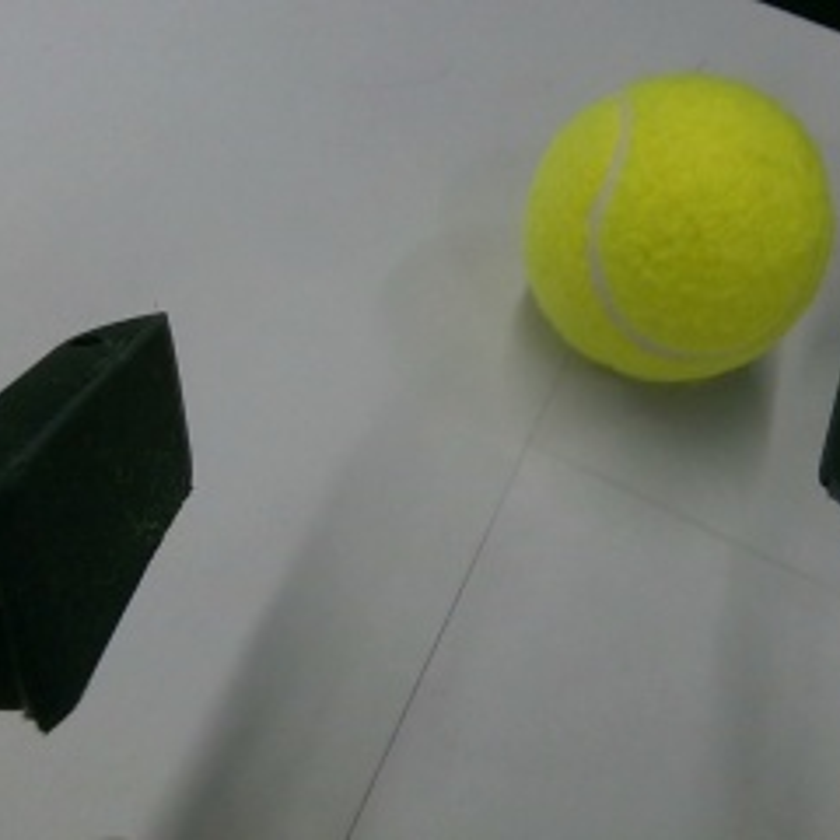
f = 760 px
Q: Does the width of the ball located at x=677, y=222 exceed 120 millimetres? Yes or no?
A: no
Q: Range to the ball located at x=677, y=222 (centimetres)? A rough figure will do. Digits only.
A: 14
